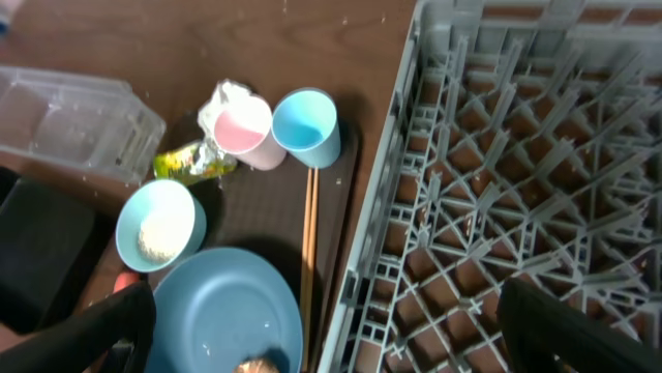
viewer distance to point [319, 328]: 38 centimeters
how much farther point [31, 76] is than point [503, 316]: 44 centimeters
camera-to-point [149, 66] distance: 60 centimeters
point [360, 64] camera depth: 49 centimeters
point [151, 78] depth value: 59 centimeters
